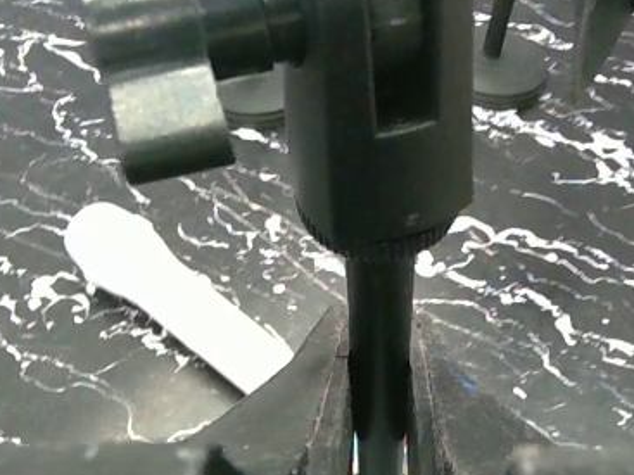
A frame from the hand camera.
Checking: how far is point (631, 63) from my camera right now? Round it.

About 0.63 metres.

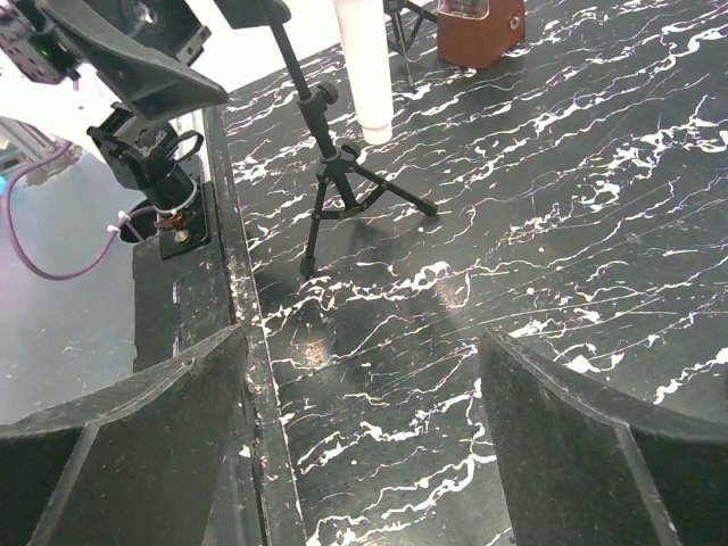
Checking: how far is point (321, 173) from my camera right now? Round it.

About 0.45 metres.

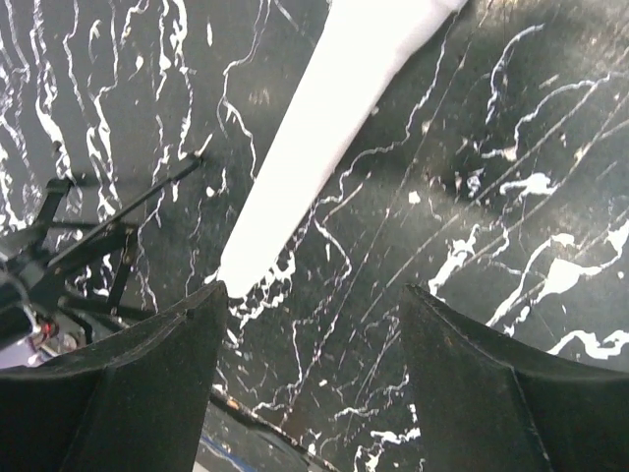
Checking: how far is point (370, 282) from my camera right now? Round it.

About 0.23 metres.

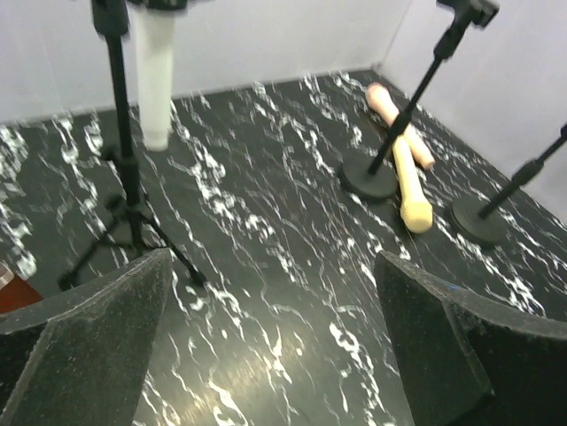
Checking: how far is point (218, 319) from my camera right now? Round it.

About 0.41 metres.

